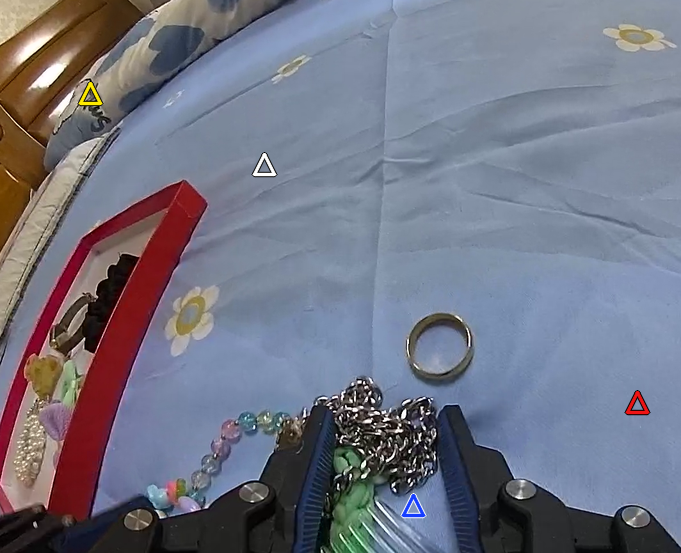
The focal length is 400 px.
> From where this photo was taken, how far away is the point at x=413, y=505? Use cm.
Maybe 10 cm.
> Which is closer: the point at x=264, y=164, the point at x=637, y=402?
That's the point at x=637, y=402.
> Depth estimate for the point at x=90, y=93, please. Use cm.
About 80 cm from the camera.
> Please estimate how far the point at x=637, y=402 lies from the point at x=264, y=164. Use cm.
Roughly 26 cm.
